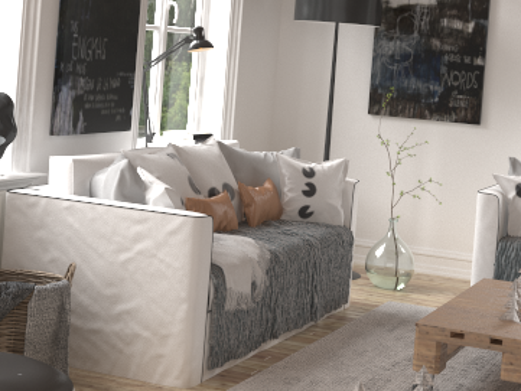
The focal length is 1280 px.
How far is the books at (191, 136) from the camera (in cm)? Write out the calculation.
Edges: (161, 136), (214, 136)
Physical size: about 28.7 cm
Size in pixels = 214 - 161 = 53 px
Distance = focal length * physical size / size in pixels = 1280 * 28.7 / 53 = 693.1 cm
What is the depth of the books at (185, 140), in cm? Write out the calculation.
Edges: (159, 140), (212, 136)
Physical size: about 29.1 cm
Size in pixels = sqrt((212 - 159)^2 + (140 - 136)^2) = 53 px
Distance = focal length * physical size / size in pixels = 1280 * 29.1 / 53 = 702.8 cm
